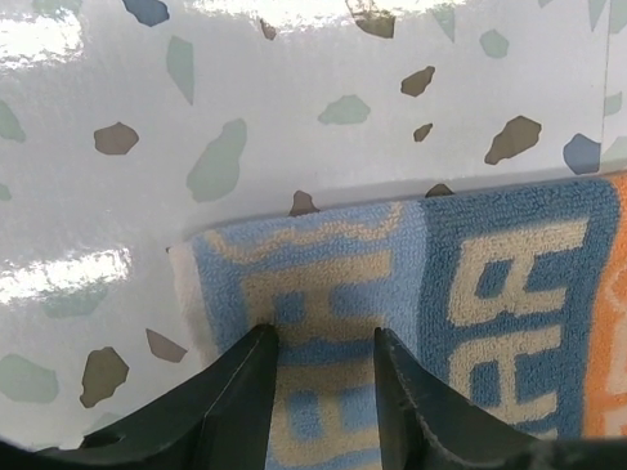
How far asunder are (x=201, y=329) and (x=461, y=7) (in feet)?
0.375

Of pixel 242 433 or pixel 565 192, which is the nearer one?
pixel 242 433

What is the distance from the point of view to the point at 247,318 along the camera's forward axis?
0.144 m

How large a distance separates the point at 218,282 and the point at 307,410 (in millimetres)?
51

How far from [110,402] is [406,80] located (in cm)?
12.6

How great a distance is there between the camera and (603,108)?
149mm

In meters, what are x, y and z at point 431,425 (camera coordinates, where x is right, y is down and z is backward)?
(0.018, 0.030, -0.076)

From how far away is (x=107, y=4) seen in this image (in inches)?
4.72

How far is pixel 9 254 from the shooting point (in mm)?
133

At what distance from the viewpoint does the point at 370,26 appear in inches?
5.15

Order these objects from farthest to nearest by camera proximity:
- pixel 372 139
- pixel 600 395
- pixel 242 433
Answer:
pixel 600 395
pixel 372 139
pixel 242 433

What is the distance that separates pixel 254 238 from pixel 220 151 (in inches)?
0.97

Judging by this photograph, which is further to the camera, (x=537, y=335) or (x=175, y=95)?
(x=537, y=335)

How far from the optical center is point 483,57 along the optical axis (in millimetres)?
138

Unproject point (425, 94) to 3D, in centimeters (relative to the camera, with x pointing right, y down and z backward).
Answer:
(3.1, -3.9, -13.9)

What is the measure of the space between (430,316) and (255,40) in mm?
92

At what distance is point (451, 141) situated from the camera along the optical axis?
14.4 cm

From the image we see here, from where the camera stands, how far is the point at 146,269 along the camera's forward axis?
0.140 meters

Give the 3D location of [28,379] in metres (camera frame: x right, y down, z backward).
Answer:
(-0.080, 0.041, -0.144)

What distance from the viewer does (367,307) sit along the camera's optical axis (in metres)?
0.147

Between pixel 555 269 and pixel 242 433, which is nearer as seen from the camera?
pixel 242 433

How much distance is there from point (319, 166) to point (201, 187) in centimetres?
3.2

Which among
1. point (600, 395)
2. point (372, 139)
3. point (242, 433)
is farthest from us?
point (600, 395)
